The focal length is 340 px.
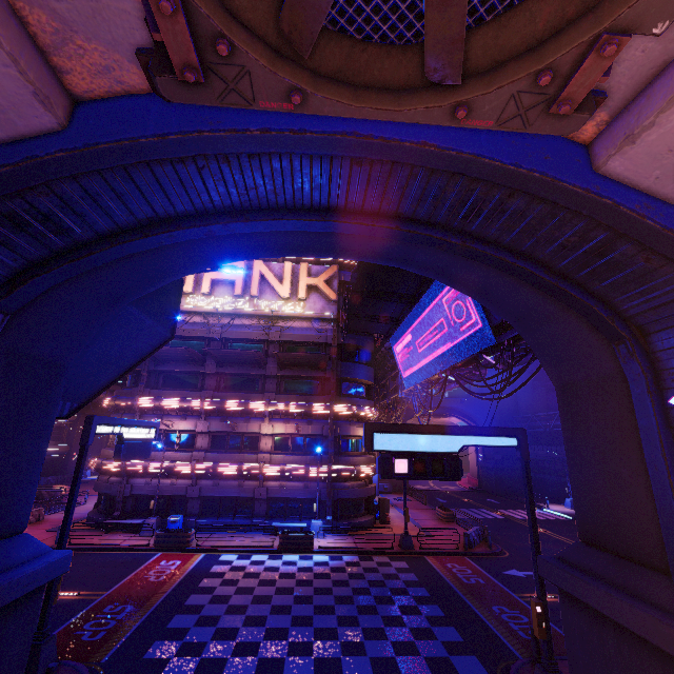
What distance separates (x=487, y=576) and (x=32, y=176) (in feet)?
78.6

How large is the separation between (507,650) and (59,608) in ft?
56.9

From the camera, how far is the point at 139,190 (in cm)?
602

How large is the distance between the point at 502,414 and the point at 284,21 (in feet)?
182

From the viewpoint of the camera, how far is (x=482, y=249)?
7211 mm

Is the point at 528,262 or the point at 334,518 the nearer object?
the point at 528,262

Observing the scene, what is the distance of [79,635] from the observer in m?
11.9

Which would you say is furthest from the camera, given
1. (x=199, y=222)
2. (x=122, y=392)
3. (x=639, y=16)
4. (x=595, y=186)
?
(x=122, y=392)

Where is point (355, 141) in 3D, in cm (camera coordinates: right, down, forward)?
(29, -303, 522)

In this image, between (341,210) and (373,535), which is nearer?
(341,210)

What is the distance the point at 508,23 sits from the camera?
3.84 m

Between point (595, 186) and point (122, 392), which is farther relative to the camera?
point (122, 392)

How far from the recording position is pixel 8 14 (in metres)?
3.83

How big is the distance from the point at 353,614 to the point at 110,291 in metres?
15.2

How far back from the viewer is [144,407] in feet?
86.6

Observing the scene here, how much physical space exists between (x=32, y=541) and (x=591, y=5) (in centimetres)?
1317

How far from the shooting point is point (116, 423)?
13.0 m

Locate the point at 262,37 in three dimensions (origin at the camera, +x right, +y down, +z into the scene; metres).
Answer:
(-0.85, -3.42, 3.85)

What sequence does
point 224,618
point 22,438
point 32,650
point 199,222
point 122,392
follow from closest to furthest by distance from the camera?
point 199,222 < point 22,438 < point 32,650 < point 224,618 < point 122,392

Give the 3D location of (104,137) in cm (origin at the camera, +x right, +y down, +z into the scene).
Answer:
(-333, -286, 483)

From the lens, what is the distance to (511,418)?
4888 cm

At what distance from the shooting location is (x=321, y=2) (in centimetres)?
352

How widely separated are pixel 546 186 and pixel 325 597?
1779cm
